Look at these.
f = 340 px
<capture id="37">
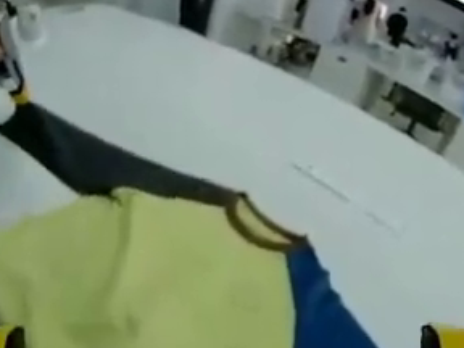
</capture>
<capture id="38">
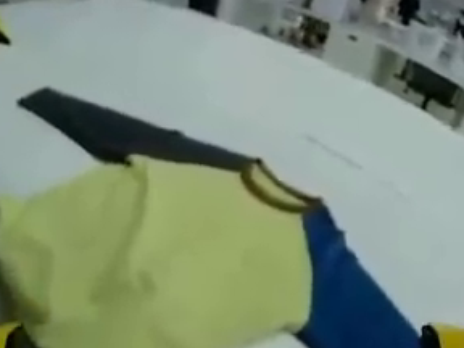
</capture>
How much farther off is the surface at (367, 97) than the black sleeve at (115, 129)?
The surface at (367, 97) sits 424 mm further back.
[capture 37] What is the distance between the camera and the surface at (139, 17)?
Its depth is about 1599 mm.
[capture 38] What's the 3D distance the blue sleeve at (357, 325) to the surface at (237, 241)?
Approximately 175 mm.
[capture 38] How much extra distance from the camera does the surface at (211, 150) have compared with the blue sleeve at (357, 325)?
218 mm behind.
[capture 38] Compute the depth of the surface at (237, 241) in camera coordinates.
About 407 mm.
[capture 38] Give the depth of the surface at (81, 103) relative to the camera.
604 mm, roughly.
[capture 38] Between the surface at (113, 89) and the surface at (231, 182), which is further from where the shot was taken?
The more distant is the surface at (113, 89).
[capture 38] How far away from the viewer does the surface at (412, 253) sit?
The surface at (412, 253) sits about 454 mm away.
